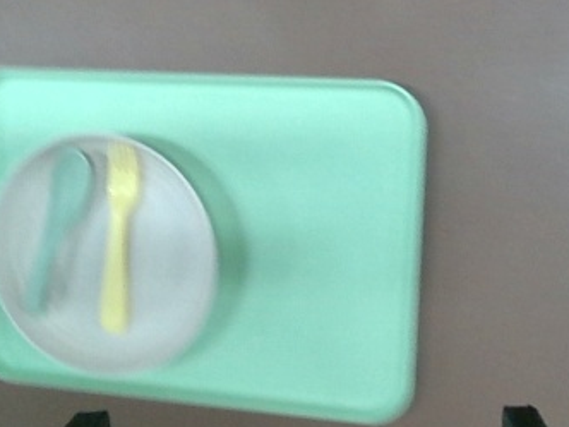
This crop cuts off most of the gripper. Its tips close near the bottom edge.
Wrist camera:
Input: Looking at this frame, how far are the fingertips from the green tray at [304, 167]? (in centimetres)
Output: 36.2
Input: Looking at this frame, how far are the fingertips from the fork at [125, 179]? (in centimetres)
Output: 41.8
